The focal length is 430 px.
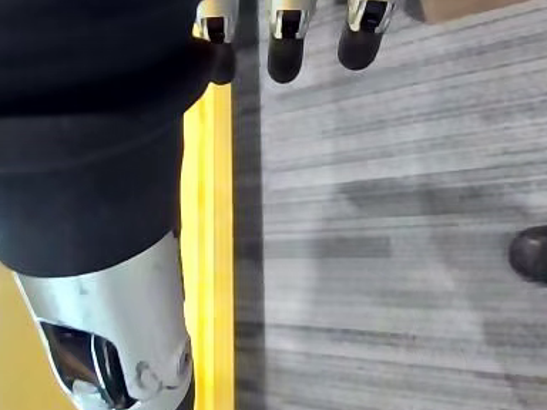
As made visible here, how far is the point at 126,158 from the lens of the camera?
0.06 metres

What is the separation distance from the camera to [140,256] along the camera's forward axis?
0.07 metres

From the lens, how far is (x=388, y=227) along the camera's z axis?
64.2 centimetres

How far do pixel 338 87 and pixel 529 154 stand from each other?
0.889 feet

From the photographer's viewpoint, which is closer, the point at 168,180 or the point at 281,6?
the point at 168,180

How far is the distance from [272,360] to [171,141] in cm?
66.5

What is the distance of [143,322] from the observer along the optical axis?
75 mm

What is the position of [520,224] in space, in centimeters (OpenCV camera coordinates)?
(30.4, 2.2, 58.5)

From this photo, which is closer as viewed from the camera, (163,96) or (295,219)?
(163,96)

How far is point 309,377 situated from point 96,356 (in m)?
0.63

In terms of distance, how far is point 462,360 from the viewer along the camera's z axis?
23.34 inches

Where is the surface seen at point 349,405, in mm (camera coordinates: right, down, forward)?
(102, 274, 636)

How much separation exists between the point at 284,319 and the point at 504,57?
0.48m

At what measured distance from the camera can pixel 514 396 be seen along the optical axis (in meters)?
0.57

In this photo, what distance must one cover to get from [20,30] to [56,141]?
0.046 ft

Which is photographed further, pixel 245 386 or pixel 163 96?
pixel 245 386

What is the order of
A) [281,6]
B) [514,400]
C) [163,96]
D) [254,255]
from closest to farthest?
[163,96]
[281,6]
[514,400]
[254,255]

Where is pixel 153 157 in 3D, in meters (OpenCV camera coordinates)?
(-0.018, -0.007, 0.064)

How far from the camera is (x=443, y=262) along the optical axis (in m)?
0.61

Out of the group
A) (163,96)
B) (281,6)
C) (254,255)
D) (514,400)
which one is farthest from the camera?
(254,255)

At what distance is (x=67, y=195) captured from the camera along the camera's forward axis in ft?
0.19

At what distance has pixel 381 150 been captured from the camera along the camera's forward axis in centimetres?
65.6

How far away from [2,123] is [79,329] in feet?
0.12
